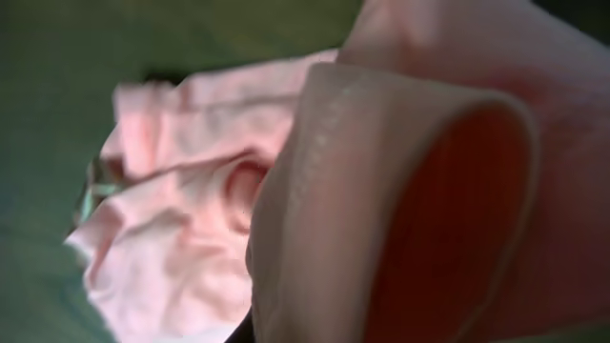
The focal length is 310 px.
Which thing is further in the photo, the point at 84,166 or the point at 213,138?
the point at 84,166

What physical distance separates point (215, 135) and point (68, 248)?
0.163 m

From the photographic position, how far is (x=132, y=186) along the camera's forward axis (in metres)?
0.188

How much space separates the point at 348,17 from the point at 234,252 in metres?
0.154

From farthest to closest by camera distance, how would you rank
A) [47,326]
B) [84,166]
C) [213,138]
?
[47,326], [84,166], [213,138]

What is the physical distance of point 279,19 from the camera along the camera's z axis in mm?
183

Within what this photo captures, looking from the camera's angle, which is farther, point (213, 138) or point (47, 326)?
point (47, 326)

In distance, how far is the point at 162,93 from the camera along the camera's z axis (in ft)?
0.609

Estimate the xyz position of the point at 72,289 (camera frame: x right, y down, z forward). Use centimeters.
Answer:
(-18.4, 9.5, 24.5)

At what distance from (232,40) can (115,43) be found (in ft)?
0.258

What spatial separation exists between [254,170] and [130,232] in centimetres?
8.6

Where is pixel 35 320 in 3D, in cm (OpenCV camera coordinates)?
(-22.3, 12.6, 25.7)

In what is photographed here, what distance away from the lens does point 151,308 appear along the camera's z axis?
19.1 centimetres

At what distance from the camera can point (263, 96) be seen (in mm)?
187

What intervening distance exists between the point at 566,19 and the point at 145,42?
24.4 cm

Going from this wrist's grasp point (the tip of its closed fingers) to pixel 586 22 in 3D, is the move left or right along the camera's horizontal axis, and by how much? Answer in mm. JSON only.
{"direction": "right", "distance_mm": 151}

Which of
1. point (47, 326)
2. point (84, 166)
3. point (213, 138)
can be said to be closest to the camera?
point (213, 138)

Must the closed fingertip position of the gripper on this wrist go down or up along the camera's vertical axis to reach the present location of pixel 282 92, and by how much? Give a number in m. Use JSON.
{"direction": "up", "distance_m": 0.081}

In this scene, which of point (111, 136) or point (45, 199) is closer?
point (111, 136)

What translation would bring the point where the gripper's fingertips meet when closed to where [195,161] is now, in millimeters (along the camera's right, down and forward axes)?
(-63, -40, 89)

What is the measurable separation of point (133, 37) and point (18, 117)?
0.357 feet

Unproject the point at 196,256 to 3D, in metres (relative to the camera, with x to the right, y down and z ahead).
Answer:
(-0.063, 0.052, 0.185)

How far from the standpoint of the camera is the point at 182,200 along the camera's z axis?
0.588 ft

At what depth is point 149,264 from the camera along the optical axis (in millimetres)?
185

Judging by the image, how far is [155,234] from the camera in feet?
0.600

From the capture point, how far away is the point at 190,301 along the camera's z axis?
0.191 metres

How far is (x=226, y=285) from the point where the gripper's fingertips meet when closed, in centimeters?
11.4
